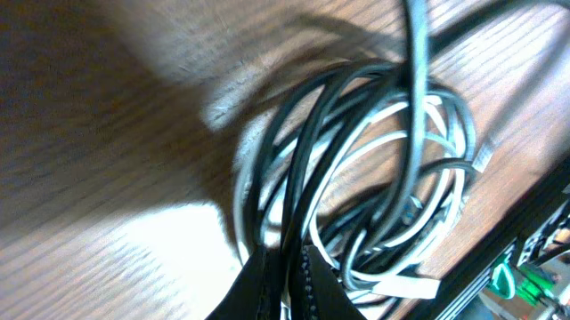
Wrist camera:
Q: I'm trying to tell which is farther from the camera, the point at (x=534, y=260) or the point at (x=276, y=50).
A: The point at (x=534, y=260)
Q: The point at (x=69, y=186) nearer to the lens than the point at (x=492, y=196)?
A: Yep
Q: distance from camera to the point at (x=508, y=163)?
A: 0.256 m
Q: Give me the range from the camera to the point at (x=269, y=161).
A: 0.107 m
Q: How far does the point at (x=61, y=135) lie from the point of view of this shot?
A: 0.072 m
